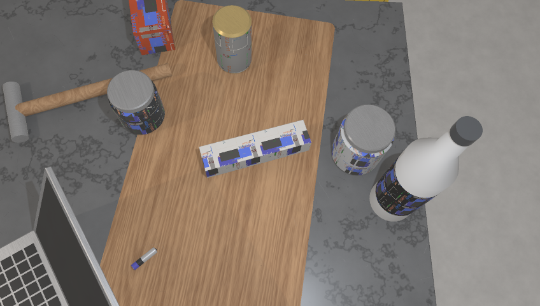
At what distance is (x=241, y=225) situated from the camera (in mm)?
758

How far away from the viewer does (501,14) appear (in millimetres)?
1837

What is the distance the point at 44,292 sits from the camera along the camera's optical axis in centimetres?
69.6

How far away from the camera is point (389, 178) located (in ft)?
2.20

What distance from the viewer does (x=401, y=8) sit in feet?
3.07

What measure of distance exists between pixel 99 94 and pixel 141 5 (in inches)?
7.06

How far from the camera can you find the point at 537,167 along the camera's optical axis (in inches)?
62.93

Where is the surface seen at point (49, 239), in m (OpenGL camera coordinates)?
(-0.327, -0.128, -0.672)

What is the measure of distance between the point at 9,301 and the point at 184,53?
20.20 inches

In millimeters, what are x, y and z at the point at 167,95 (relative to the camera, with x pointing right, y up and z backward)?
(-191, 106, -840)

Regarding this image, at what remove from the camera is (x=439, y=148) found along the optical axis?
21.60 inches

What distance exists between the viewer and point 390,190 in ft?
2.22

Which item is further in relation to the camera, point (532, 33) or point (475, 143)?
point (532, 33)

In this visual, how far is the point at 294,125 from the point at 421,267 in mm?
316

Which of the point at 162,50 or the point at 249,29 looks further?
the point at 162,50

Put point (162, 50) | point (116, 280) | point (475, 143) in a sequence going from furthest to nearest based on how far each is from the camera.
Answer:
1. point (475, 143)
2. point (162, 50)
3. point (116, 280)

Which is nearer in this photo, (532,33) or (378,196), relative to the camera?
(378,196)

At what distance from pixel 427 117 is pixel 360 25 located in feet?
2.77

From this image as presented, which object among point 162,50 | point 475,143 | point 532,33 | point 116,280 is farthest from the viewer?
point 532,33

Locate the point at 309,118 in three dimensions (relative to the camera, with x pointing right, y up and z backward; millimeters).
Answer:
(72, 63, -835)

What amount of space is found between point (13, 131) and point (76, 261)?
0.31 meters

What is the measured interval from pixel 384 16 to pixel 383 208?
41.9 cm

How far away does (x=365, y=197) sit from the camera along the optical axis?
785 millimetres
